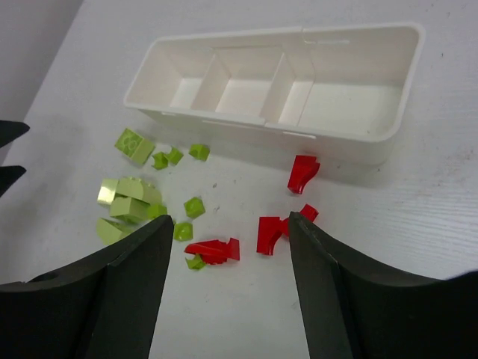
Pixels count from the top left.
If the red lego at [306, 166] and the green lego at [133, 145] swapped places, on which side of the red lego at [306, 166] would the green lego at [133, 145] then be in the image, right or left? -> right
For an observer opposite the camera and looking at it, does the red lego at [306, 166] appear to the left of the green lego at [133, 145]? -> yes
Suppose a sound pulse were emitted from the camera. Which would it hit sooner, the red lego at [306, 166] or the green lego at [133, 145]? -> the red lego
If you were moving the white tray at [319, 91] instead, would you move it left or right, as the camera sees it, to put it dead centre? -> left
